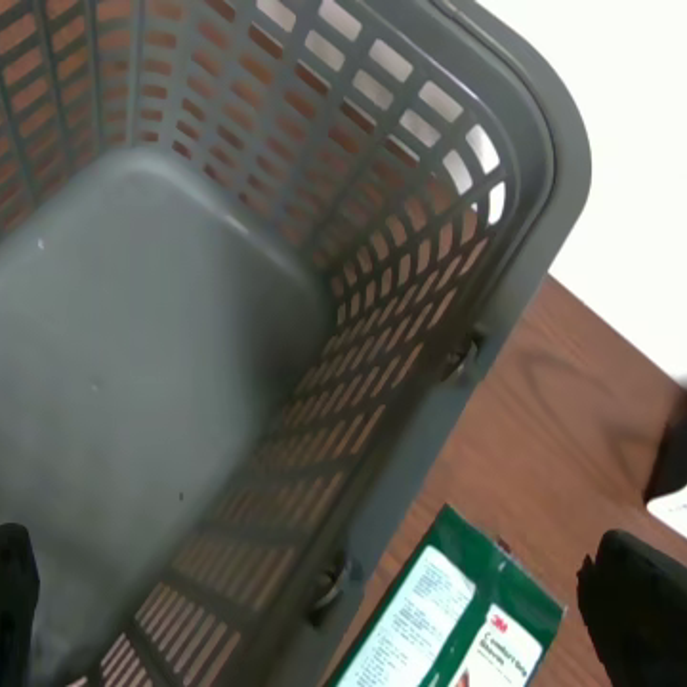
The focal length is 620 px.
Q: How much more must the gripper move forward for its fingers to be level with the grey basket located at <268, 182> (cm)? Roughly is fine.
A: 41
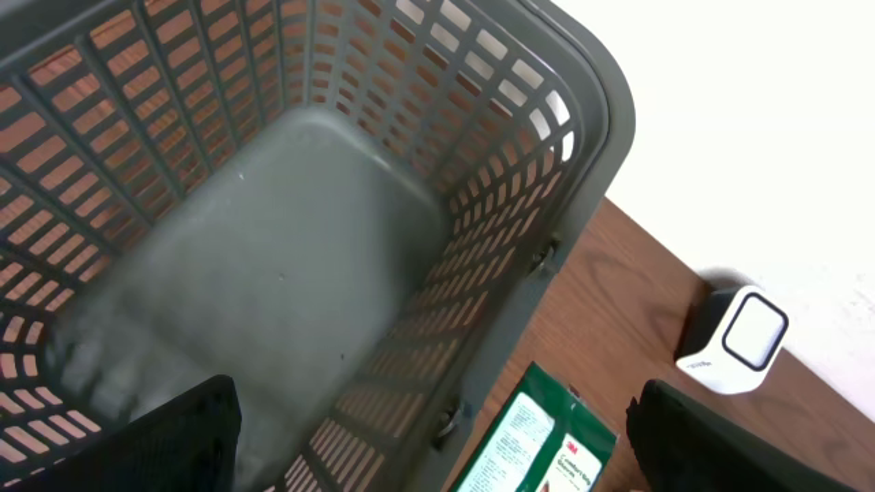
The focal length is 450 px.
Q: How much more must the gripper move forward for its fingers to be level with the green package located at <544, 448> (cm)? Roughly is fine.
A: 27
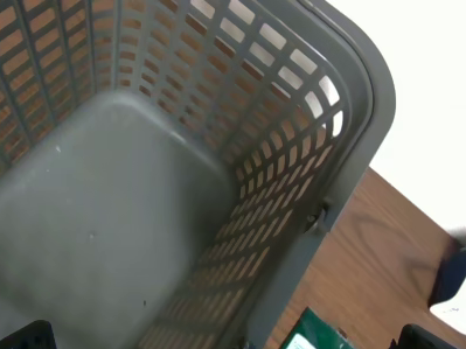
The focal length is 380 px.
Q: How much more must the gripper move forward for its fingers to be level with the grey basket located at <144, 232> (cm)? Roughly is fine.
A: 35
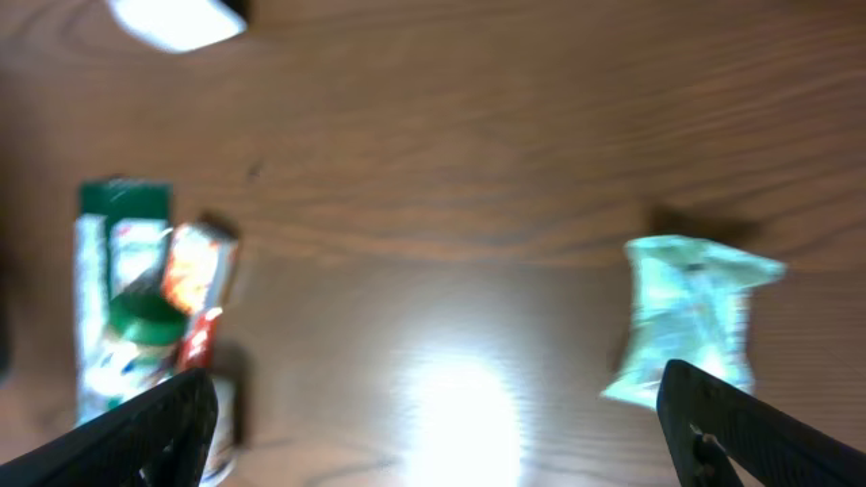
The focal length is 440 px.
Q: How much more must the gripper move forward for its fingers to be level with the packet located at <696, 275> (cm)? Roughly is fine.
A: 18
